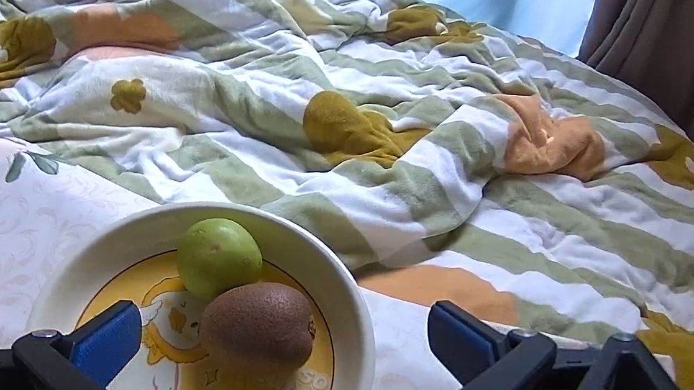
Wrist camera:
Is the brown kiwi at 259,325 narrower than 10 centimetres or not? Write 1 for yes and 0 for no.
1

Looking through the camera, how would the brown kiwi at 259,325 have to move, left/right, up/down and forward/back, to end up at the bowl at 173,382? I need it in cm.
left by 5.0 / down by 3.9 / forward by 1.3

